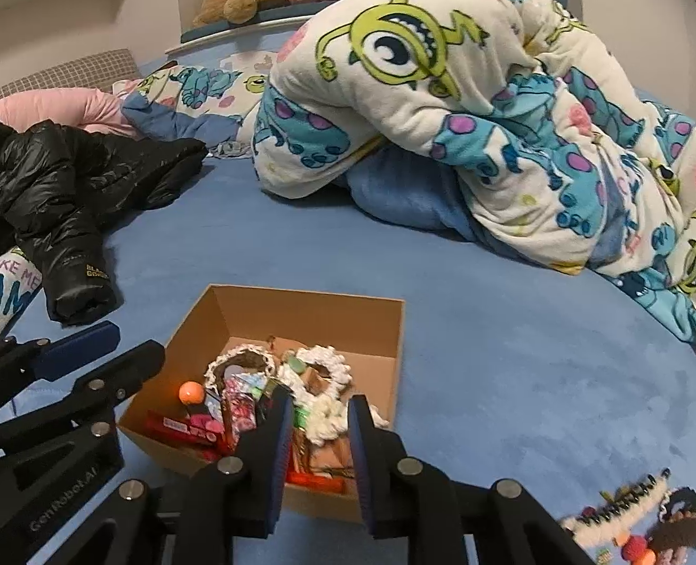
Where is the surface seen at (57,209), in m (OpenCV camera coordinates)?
(-0.504, -0.149, 0.400)

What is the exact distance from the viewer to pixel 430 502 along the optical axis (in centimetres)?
6.1

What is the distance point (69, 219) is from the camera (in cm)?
41.7

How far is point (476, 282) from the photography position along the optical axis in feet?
1.432

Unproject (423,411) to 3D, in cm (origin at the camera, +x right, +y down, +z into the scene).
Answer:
(7.3, 11.8, 28.3)

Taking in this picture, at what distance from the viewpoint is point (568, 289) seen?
16.65 inches

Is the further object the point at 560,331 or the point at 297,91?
the point at 297,91

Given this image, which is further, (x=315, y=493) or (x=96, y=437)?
(x=315, y=493)

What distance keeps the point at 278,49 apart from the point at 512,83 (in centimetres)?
91.5

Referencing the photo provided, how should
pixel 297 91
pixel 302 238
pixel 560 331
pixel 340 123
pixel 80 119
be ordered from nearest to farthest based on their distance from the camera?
pixel 560 331
pixel 297 91
pixel 340 123
pixel 302 238
pixel 80 119

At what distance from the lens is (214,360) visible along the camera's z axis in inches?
12.91

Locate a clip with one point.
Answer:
(617, 521)

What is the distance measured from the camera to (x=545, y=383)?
29.6 centimetres

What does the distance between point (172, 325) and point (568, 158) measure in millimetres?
634

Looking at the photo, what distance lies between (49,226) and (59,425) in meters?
0.558

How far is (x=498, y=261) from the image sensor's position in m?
0.481

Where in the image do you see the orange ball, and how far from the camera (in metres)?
(190, 390), 0.264 metres

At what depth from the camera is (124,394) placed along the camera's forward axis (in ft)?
0.371

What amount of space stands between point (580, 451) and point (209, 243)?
613 mm
